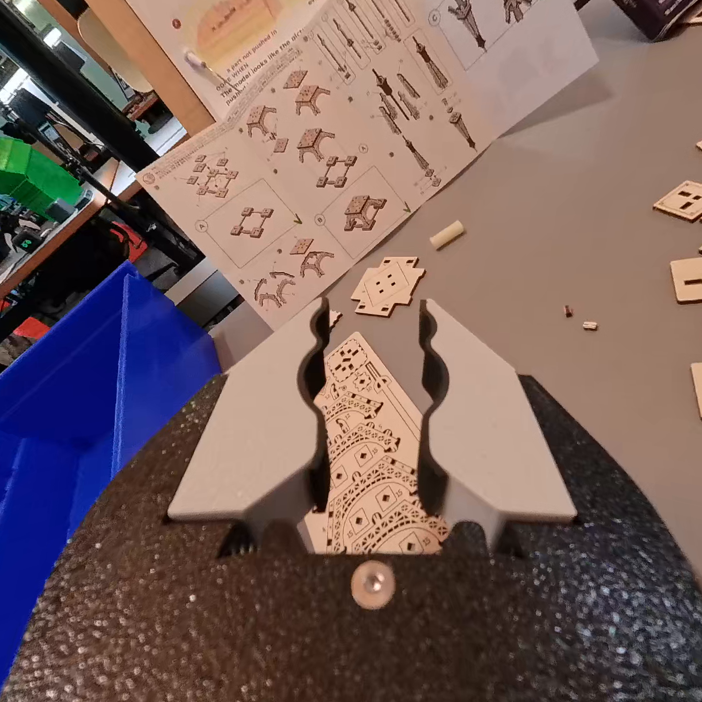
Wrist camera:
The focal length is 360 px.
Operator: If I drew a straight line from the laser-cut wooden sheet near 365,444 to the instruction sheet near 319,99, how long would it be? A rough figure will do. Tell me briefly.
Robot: Roughly 28 cm in a straight line.
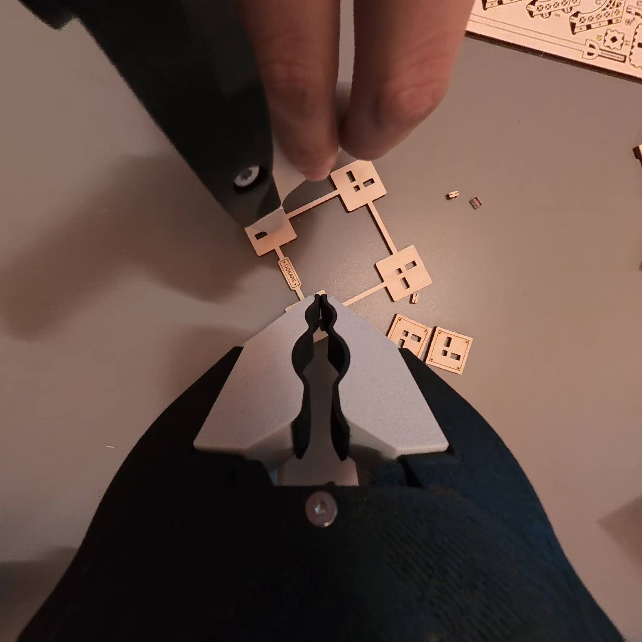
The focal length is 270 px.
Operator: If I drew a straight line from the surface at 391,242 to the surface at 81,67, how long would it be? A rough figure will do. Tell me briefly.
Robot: Roughly 21 cm in a straight line.
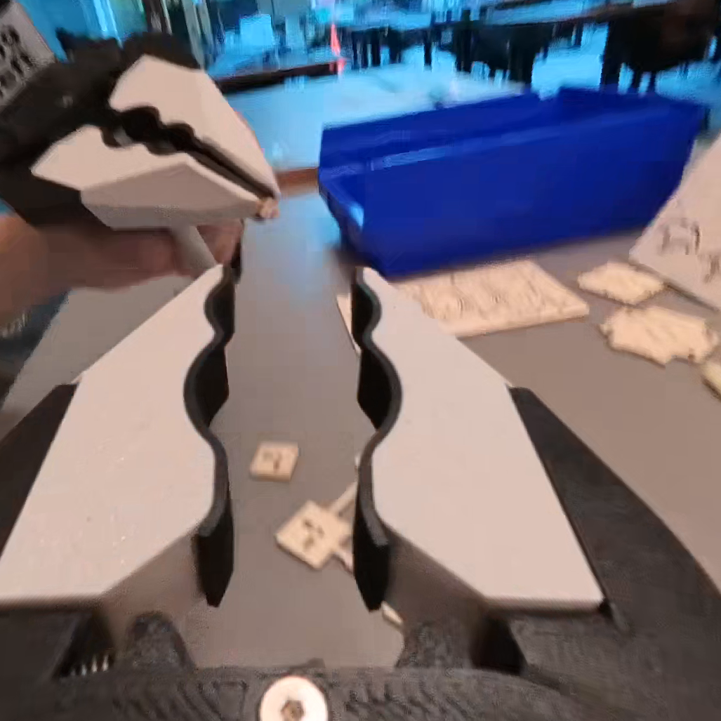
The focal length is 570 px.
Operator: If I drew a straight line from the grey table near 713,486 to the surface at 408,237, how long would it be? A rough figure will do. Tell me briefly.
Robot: Roughly 28 cm in a straight line.
